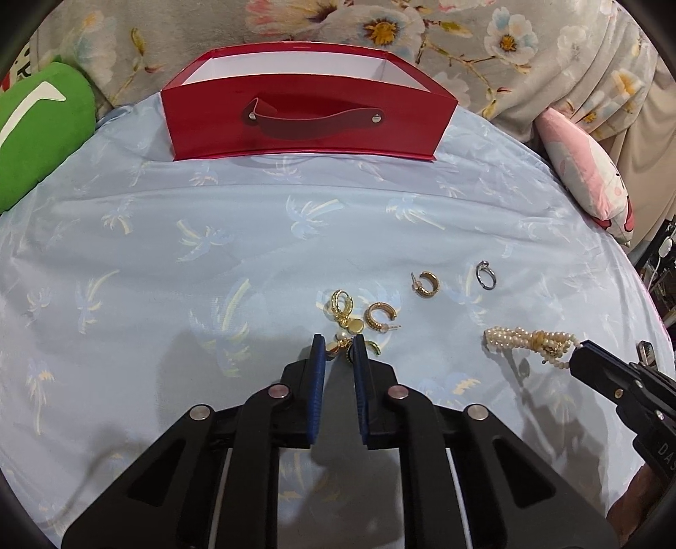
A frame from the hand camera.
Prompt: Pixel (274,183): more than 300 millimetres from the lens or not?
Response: No

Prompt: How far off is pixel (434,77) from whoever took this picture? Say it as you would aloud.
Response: Four hundred thirty-nine millimetres

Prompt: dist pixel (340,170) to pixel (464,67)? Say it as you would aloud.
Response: Four hundred eighty-eight millimetres

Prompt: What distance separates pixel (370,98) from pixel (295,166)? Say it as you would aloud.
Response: One hundred seven millimetres

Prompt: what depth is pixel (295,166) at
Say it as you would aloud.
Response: Two hundred forty-three millimetres

